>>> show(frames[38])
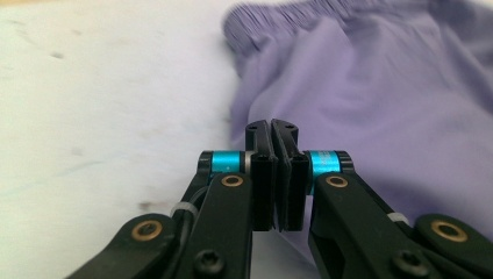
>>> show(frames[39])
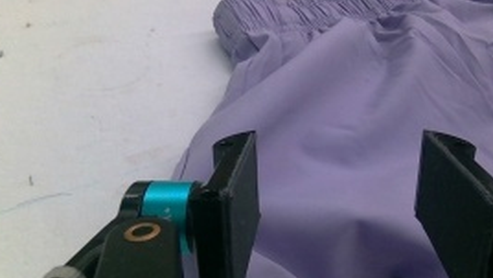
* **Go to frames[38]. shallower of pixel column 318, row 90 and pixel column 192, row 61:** pixel column 318, row 90
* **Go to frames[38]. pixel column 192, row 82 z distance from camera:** 19.4 centimeters
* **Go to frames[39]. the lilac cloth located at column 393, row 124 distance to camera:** 19.6 centimeters
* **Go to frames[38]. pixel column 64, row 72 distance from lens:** 19.0 centimeters
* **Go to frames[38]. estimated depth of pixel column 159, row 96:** 18.3 centimeters
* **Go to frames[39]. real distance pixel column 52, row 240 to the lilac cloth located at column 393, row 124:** 15.7 centimeters
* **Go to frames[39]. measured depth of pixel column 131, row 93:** 22.4 centimeters
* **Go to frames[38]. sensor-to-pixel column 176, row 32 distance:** 23.1 centimeters
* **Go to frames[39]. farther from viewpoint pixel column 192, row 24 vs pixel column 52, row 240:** pixel column 192, row 24
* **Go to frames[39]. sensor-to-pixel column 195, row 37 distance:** 27.0 centimeters
